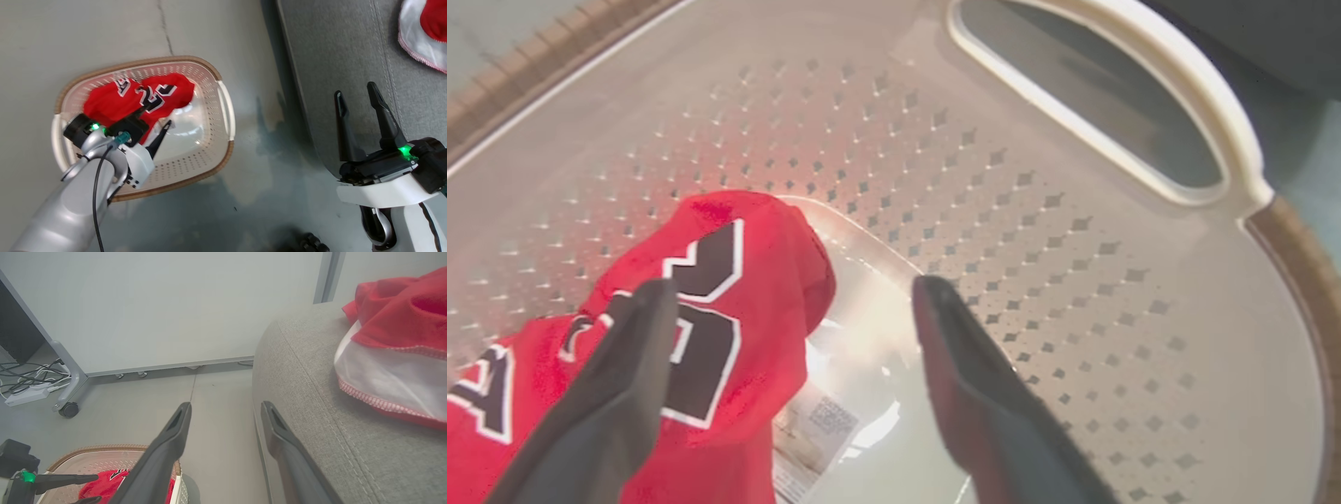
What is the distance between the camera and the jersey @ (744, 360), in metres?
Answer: 0.205 m.
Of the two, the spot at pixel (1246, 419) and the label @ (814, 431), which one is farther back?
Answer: The label @ (814, 431).
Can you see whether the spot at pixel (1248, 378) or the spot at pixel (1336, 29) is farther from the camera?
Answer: The spot at pixel (1336, 29).
